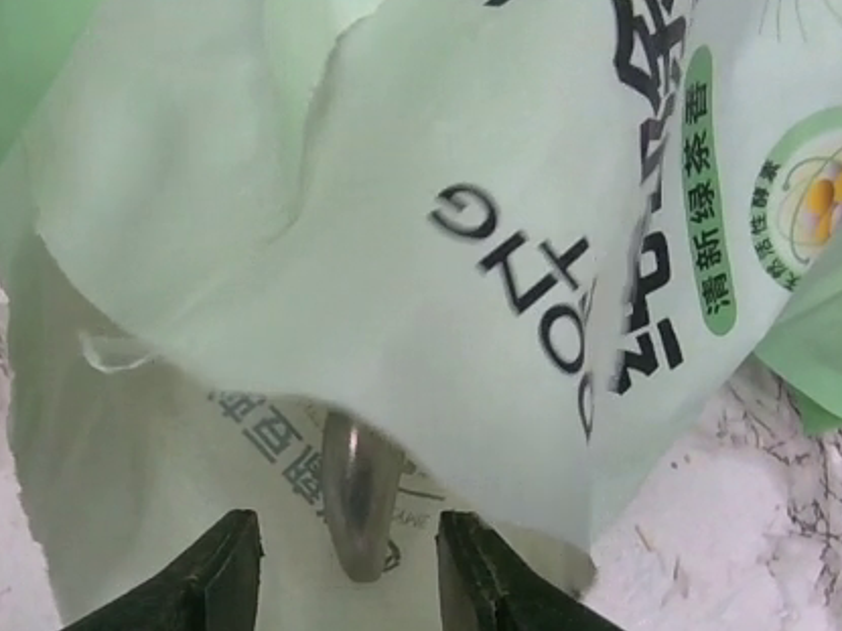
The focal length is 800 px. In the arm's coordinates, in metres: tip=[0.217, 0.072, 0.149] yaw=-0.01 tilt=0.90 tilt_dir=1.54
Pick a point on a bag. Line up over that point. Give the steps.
Bag: at (483, 195)
Where the gripper would land: (348, 486)
Gap right in the image ≈ 0.016 m
Gap up in the image ≈ 0.044 m
Image right, in the arm's axes = (cos(yaw), sin(yaw)) = (cos(-0.01), sin(-0.01)) = (1.000, -0.010)
Image up, in the arm's axes = (-sin(yaw), cos(yaw)) = (0.010, 1.000)
Move = gap right · image right + gap up · image up = 0.016 · (1.000, -0.010) + 0.044 · (0.010, 1.000) = (0.016, 0.044) m
Target = tip + move = (0.217, 0.072) + (0.016, 0.044) = (0.233, 0.116) m
Length of the move = √(0.016² + 0.044²) = 0.047 m
Already lined up (within 0.02 m)? 0.047 ≥ 0.02, so no
